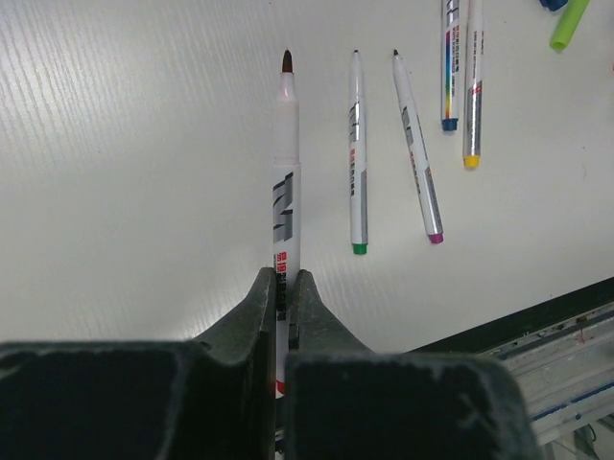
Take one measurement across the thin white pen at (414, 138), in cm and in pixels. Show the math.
Actual size ≈ 13.2 cm
Opposite edges: (395, 50), (437, 243)
Apparent size = √((437 − 395)² + (243 − 50)²) = 198 px
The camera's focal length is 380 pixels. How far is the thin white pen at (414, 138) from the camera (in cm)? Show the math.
Distance = focal length × actual size ÷ apparent size = 380 × 13.2 ÷ 198 = 25.3 cm
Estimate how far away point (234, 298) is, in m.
0.24
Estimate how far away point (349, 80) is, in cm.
23.8
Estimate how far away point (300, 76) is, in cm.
23.0
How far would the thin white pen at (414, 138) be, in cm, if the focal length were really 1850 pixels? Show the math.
Distance = focal length × actual size ÷ apparent size = 1850 × 13.2 ÷ 198 = 123.3 cm
